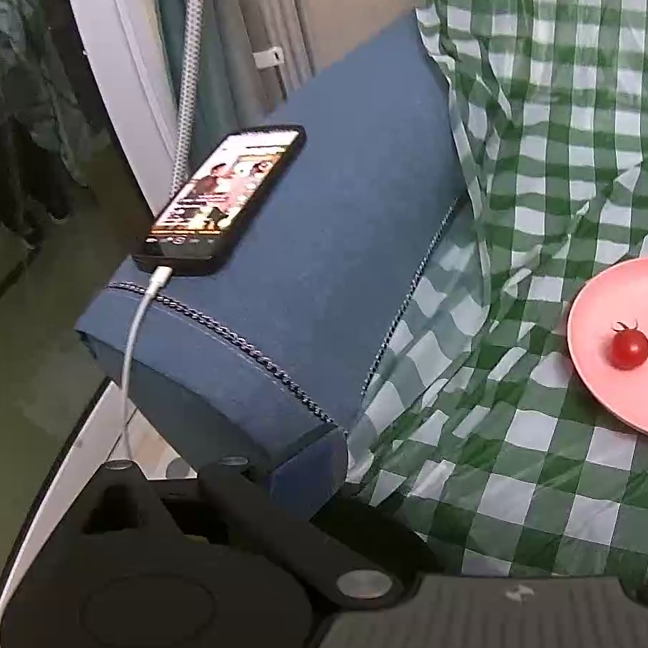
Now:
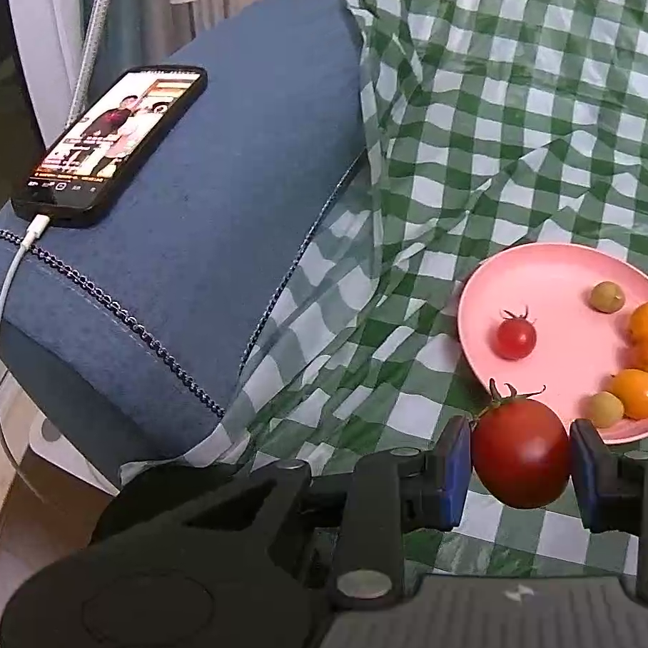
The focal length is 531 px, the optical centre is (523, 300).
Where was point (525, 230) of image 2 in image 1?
[626, 247]
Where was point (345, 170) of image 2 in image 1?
[448, 207]
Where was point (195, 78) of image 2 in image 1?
[295, 136]
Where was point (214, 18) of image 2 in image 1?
[302, 77]
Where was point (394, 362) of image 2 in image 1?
[509, 382]
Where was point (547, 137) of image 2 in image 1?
[638, 156]
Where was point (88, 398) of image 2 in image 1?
[217, 425]
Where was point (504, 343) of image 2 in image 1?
[617, 354]
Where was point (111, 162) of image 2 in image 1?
[224, 216]
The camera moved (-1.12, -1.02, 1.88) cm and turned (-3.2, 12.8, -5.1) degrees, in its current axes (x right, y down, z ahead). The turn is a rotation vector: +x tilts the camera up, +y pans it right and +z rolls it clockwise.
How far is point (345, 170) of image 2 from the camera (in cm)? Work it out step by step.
Same point in image 1: (448, 207)
Lens distortion: too large to triangulate
Depth by eye ~ 44.5 cm
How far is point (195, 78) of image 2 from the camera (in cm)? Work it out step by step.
Same point in image 1: (295, 136)
Lens distortion: too large to triangulate
Depth by eye ~ 29.2 cm
